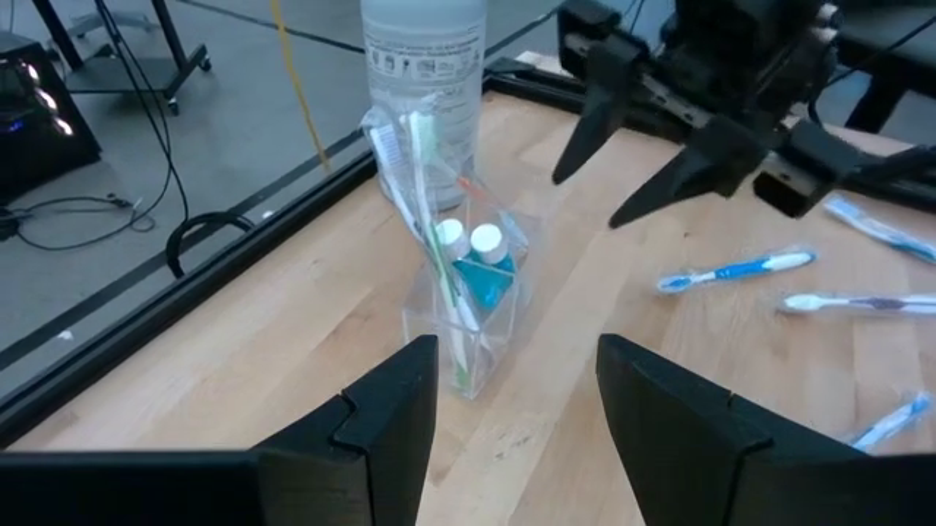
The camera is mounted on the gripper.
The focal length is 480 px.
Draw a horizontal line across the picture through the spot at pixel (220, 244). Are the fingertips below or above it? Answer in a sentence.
The fingertips appear below the spot at pixel (220, 244) in the picture.
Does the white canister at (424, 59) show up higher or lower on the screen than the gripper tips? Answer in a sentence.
In the picture, the white canister at (424, 59) appears higher than the gripper tips.
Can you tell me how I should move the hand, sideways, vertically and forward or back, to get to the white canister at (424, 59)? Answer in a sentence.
To land the fingertips on the white canister at (424, 59), translate the gripper 4.9 cm left, 8.4 cm up and 32.1 cm forward.
